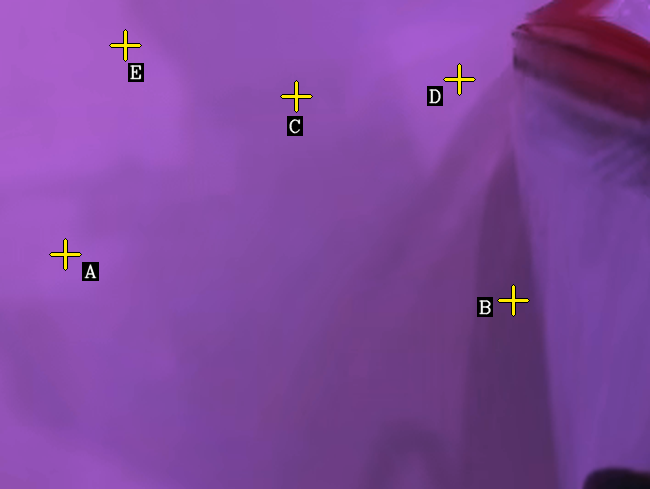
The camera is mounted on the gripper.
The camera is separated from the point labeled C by 33 cm.
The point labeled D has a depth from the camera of 35 cm.
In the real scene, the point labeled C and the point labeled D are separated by 5 cm, point to point.
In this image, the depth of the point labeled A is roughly 29 cm.
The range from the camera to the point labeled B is 30 cm.
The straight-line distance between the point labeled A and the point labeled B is 12 cm.
